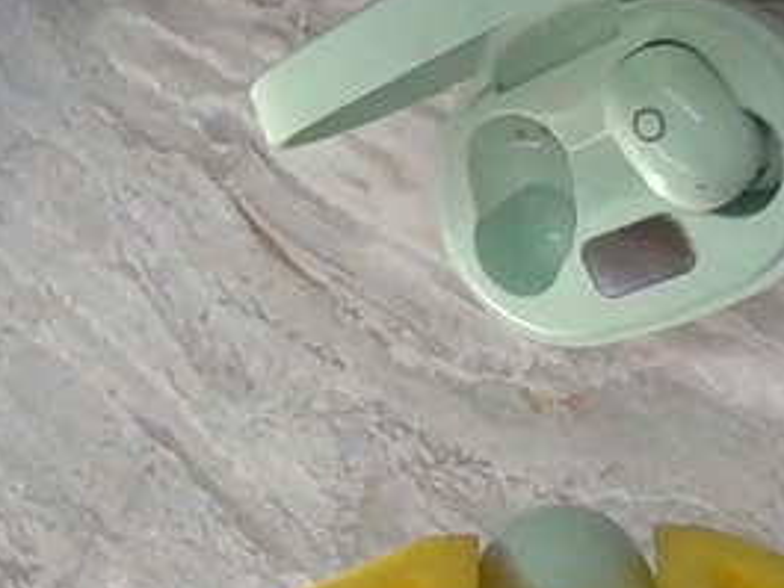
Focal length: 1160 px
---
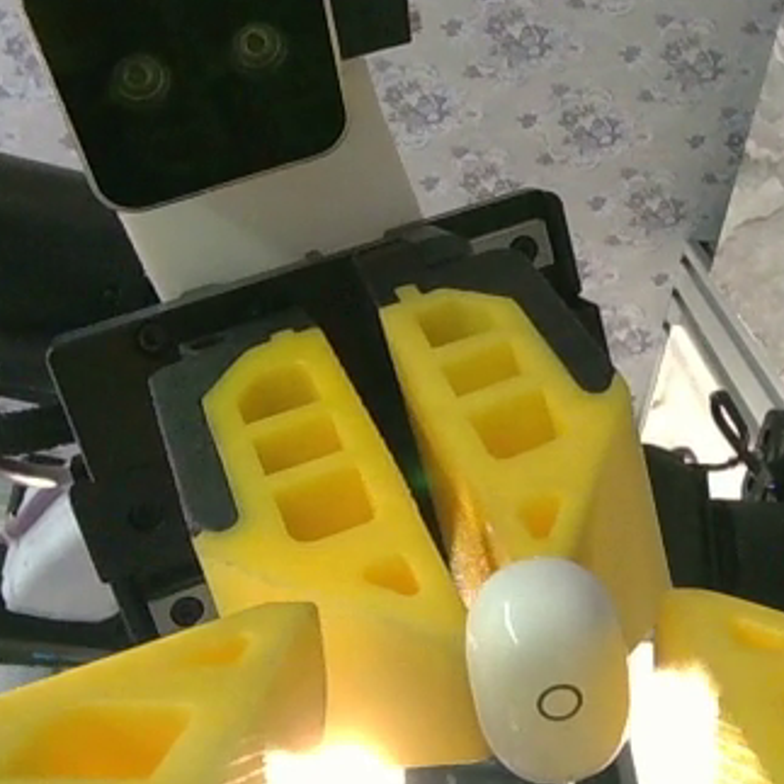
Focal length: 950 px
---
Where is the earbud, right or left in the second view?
right
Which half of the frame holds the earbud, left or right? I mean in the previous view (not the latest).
right
